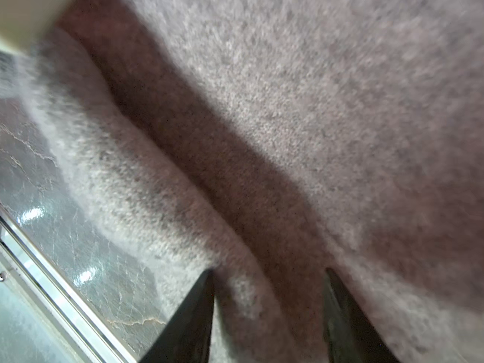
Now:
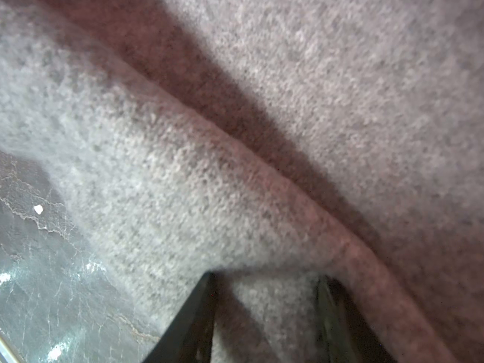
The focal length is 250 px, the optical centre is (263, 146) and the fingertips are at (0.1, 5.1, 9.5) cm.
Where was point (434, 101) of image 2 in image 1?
[316, 104]
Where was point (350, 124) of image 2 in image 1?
[263, 115]
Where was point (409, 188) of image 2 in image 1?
[299, 164]
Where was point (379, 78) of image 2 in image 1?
[283, 83]
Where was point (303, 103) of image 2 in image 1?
[232, 97]
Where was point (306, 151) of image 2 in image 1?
[234, 132]
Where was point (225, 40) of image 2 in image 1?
[177, 42]
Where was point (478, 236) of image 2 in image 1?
[338, 199]
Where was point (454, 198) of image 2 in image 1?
[325, 172]
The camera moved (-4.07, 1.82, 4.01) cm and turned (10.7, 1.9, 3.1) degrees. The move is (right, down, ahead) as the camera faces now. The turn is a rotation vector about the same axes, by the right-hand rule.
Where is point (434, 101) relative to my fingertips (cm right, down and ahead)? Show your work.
In image 1: (316, 104)
Lens distortion: small
Corrected for the turn = (316, 104) rotated by (-10.7, -1.9, -3.1) degrees = (306, 149)
Parallax in x = 306 - 434 = -128 px
Pixels from centre = 306 - 263 = 43 px
Depth = (focal length · move right - pixels from centre · move ahead) / parallax = (250 · (-4.07) - 43 · 4.01) / (-128) = (-1017.5 - 172.43) / (-128) = -1189.93 / (-128) = 9.3 cm
Right of the camera = (x - centre x) · depth / focal length = (434 - 263) · 9.3 / 250 = 6.4 cm
Down from the camera = (y - centre y) · depth / focal length = (101 - 146) · 9.3 / 250 = -1.7 cm
From the fingertips = (right, down, depth) - fingertips = (6.4, -1.7, 9.3) - (0.1, 5.1, 9.5) = (6.3, -6.8, -0.2) cm
If I closed now, would that point be between the fingertips? no
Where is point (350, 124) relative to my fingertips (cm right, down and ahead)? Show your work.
In image 1: (263, 115)
Lens distortion: small
Corrected for the turn = (263, 115) rotated by (-10.7, -1.9, -3.1) degrees = (254, 162)
Parallax in x = 254 - 350 = -96 px
Pixels from centre = 254 - 263 = -9 px
Depth = (focal length · move right - pixels from centre · move ahead) / parallax = (250 · (-4.07) - (-9) · 4.01) / (-96) = (-1017.5 - (-36.09)) / (-96) = -981.41 / (-96) = 10.2 cm
Right of the camera = (x - centre x) · depth / focal length = (350 - 263) · 10.2 / 250 = 3.5 cm
Down from the camera = (y - centre y) · depth / focal length = (124 - 146) · 10.2 / 250 = -0.9 cm
From the fingertips = (right, down, depth) - fingertips = (3.5, -0.9, 10.2) - (0.1, 5.1, 9.5) = (3.4, -6.0, 0.7) cm
If I closed now, would that point be between the fingertips? no
